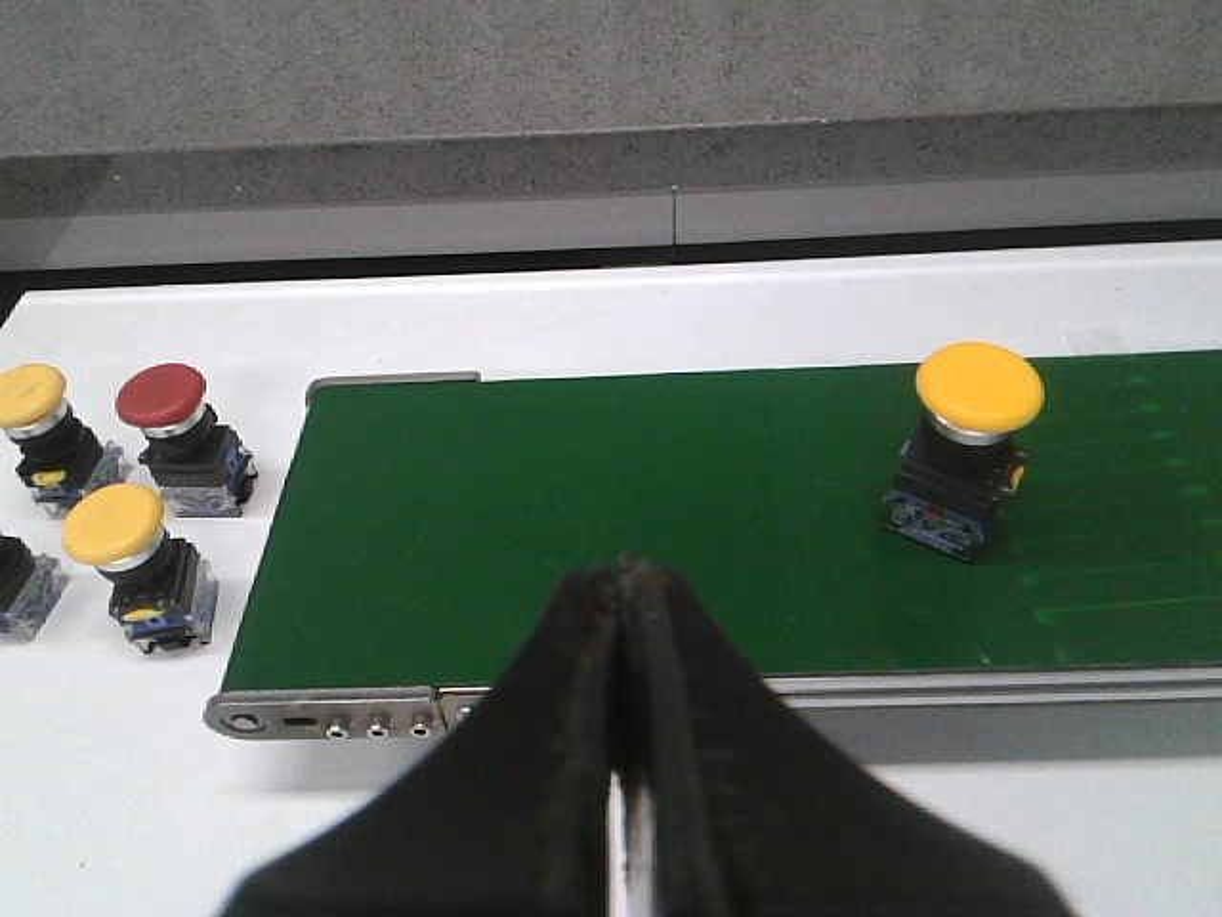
(1) Which word wrongly describes where the red button at 159,396 is relative to the yellow button at 974,383, right or left?
a) right b) left
Solution: a
(2) If the left and right halves of the photo were swapped, would the yellow button at 974,383 end up in the right half?
a) no b) yes
Solution: a
